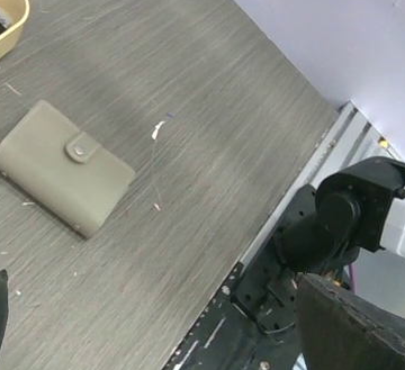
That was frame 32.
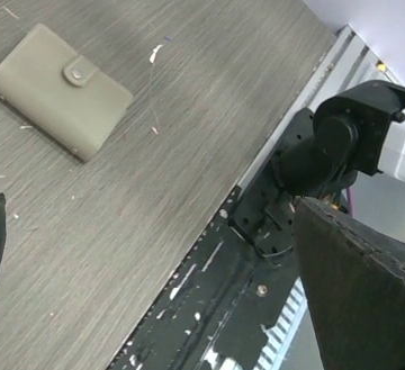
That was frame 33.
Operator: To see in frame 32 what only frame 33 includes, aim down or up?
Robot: down
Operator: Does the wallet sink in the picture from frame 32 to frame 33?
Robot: no
